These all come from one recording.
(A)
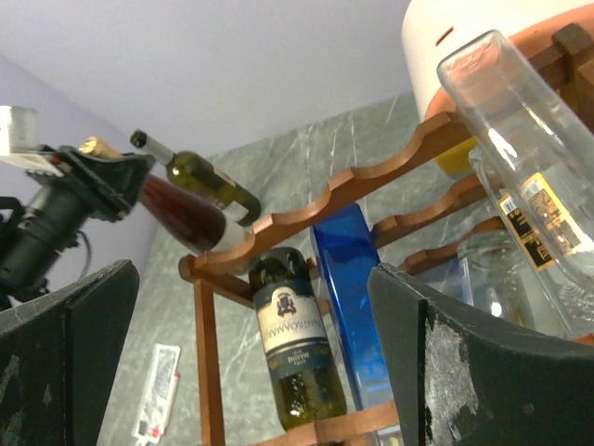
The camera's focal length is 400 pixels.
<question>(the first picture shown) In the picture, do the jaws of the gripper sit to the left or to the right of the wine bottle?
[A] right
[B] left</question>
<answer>A</answer>
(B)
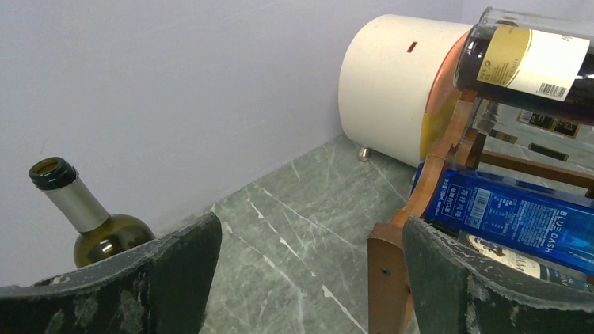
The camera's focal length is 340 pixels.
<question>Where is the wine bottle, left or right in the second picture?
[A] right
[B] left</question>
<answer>A</answer>
